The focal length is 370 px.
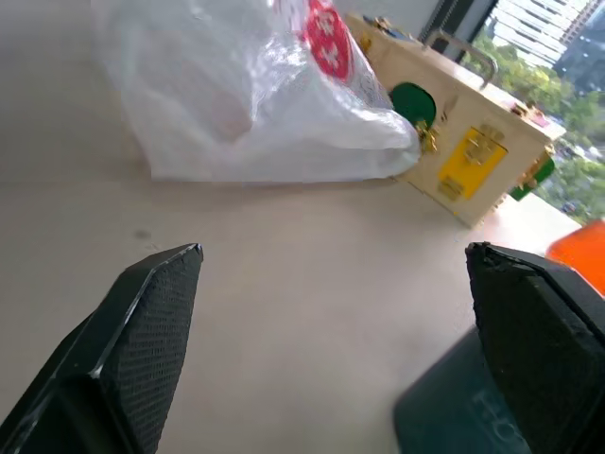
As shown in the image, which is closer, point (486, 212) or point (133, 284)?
point (133, 284)

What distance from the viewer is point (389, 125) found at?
0.348m

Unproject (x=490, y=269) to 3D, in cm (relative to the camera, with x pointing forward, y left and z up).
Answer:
(8.7, -4.5, -1.0)

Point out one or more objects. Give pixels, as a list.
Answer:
- bag (246,95)

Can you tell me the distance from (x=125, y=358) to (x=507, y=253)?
0.082m

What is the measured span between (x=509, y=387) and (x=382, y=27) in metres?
0.441

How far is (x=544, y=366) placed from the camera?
0.067 metres

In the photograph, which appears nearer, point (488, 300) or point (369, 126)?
point (488, 300)

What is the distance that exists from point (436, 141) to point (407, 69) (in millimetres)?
85

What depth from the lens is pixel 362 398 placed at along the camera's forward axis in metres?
0.188

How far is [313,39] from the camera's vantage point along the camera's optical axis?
0.335 meters

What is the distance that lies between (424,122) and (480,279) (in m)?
0.359

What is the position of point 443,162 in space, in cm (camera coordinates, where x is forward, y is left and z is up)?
(41.1, -16.2, 7.1)

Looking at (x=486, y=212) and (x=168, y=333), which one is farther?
(x=486, y=212)

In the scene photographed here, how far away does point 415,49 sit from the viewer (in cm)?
41.2

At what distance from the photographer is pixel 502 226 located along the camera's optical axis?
17.12 inches

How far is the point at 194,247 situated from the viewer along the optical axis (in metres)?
0.096

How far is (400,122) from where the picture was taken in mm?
366
